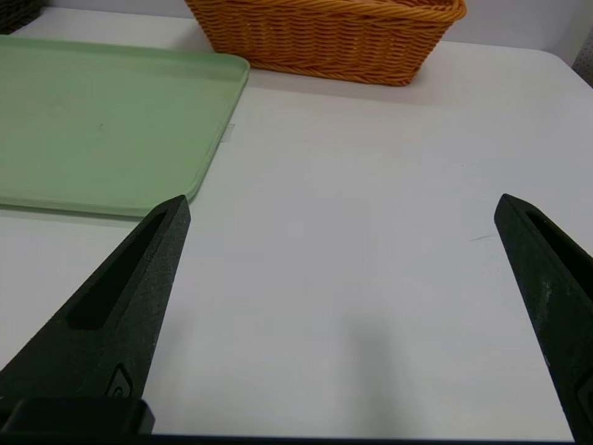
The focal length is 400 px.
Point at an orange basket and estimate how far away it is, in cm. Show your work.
Position in the image: (359, 41)
Edges: (210, 42), (437, 42)
Size in pixels = 437 − 210 = 227 px
Real size ≈ 23.9 cm
Depth = focal length × real size ÷ size in pixels = 400 × 23.9 ÷ 227 = 42.1 cm
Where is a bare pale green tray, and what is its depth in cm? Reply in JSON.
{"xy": [60, 125], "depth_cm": 33.7}
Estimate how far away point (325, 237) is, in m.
0.260
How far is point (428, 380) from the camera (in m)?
0.192
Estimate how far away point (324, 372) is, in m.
0.192
